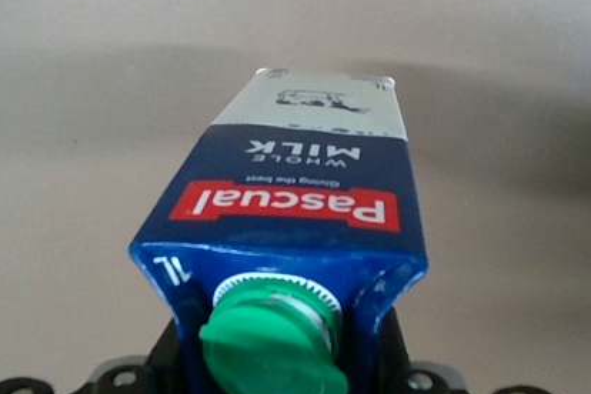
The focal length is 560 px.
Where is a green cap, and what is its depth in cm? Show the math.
Location: (270, 333)
Endpoints: (214, 310), (347, 390)
Span in the image = sqrt((347 - 214)^2 + (390 - 310)^2) = 155 px
True span: about 3.5 cm
Depth = focal length * true span / span in the image = 560 * 3.5 / 155 = 12.6 cm
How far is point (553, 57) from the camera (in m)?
0.465
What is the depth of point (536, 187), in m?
0.499
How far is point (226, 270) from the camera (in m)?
0.128
